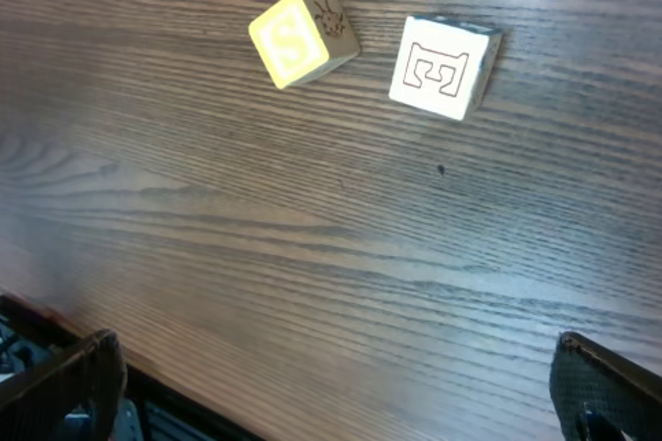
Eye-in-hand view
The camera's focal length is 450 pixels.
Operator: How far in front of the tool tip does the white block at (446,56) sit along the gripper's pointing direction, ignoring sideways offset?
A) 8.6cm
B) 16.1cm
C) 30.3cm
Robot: A
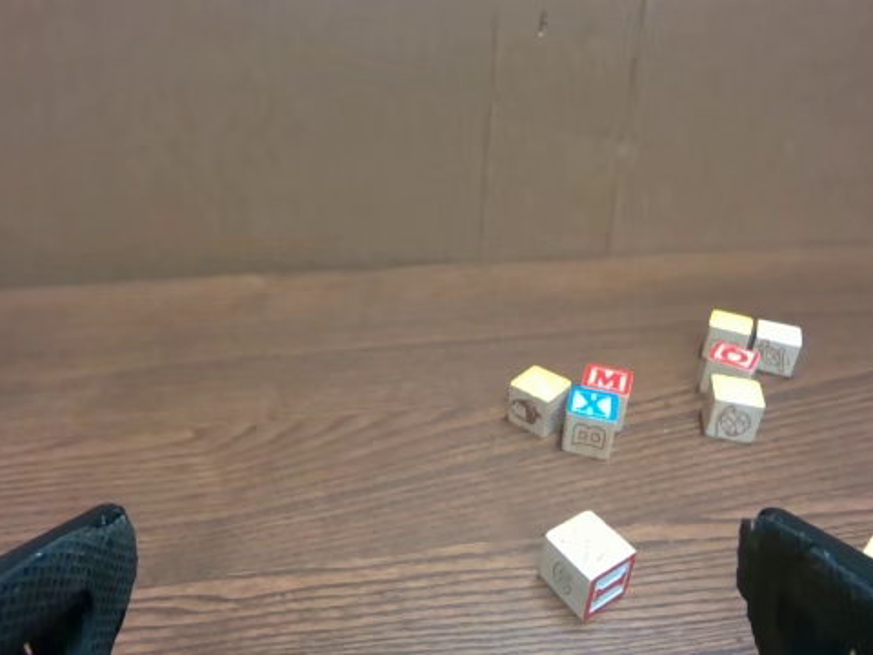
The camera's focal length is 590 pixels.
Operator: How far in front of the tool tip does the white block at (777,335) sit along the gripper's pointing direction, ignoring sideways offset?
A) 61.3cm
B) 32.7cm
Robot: B
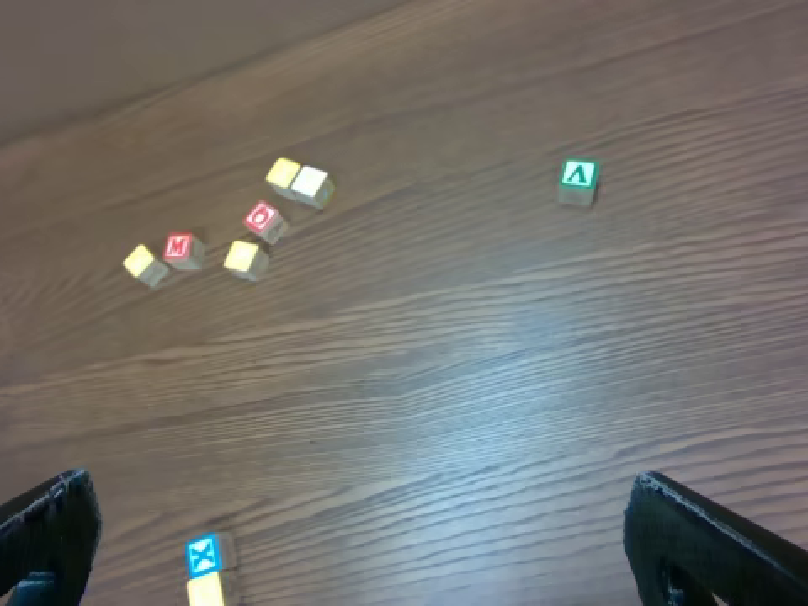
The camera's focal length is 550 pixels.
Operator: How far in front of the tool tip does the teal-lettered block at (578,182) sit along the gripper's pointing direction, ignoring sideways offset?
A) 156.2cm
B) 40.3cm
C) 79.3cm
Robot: B
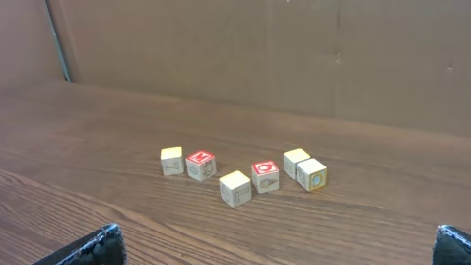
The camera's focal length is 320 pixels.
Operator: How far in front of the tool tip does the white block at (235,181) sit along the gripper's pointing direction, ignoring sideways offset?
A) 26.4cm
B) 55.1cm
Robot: A
